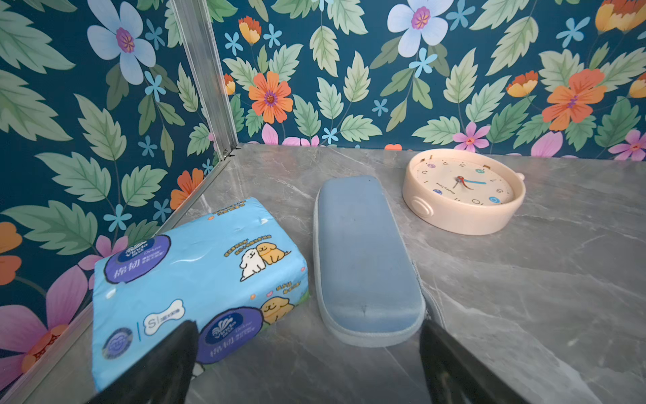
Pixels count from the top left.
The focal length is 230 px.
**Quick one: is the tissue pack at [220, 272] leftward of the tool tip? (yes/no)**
yes

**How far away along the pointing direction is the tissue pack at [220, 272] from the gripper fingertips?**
6.8 cm

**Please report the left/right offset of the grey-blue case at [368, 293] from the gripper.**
right: 4.4 cm

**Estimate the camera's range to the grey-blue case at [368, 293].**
16.6 cm

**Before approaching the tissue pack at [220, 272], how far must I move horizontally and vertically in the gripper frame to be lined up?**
left: 6.5 cm, then down: 3.0 cm

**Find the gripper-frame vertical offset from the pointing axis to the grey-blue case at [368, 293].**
down: 4.2 cm

